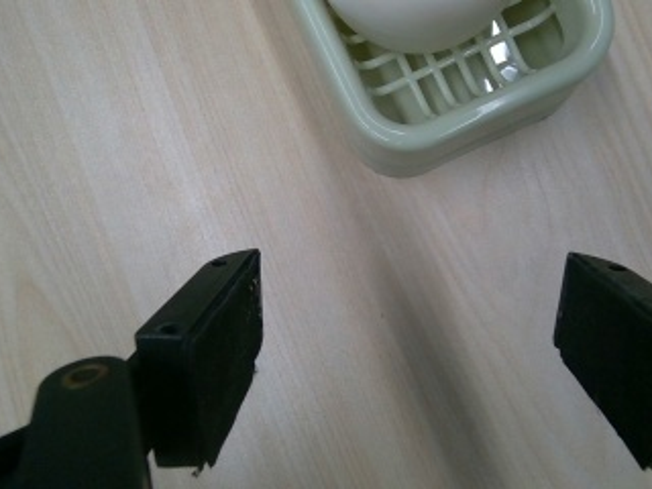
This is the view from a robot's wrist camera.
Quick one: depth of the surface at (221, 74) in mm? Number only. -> 170
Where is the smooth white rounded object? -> In the pale green dish
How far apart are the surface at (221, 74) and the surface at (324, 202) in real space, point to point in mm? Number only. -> 63
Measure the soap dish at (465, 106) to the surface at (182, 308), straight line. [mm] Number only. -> 96
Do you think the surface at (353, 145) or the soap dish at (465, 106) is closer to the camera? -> soap dish at (465, 106)
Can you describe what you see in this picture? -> A pale green soap dish holding a smooth white object sits on a light wood-grain surface, with my two black gripper fingers open in front of it.
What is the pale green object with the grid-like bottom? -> A soap dish
